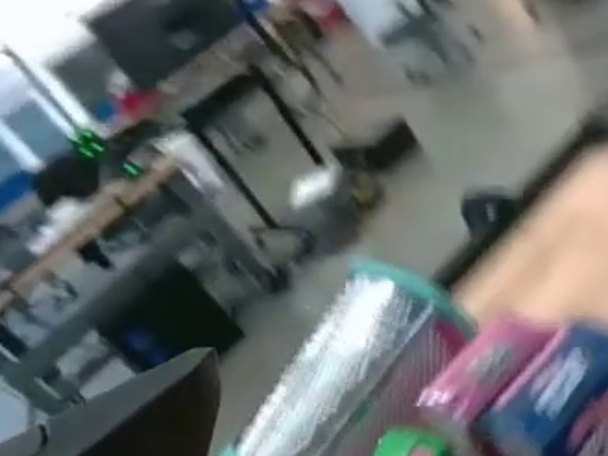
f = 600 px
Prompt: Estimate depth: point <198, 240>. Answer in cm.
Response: 326.9

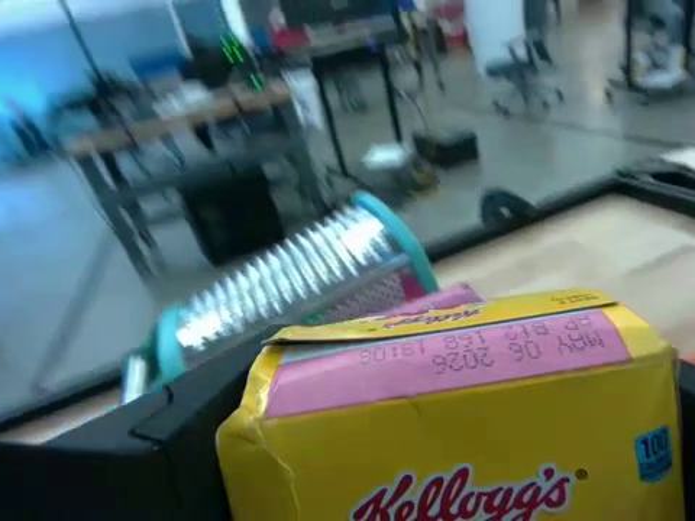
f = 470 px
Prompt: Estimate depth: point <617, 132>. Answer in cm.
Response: 323.1

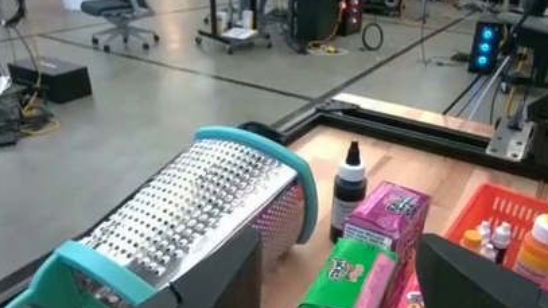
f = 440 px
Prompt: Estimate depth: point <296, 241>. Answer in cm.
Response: 44.7

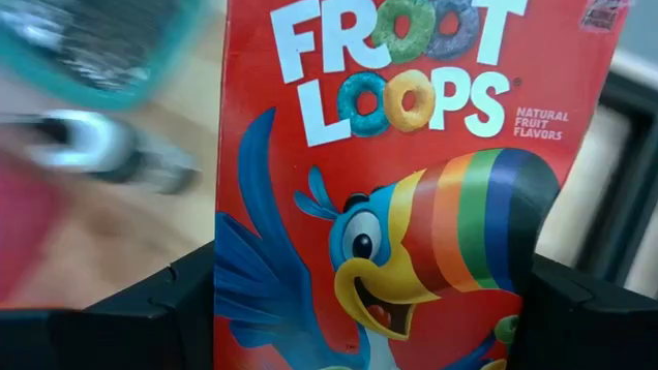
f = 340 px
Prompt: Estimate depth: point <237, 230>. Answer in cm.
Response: 6.4

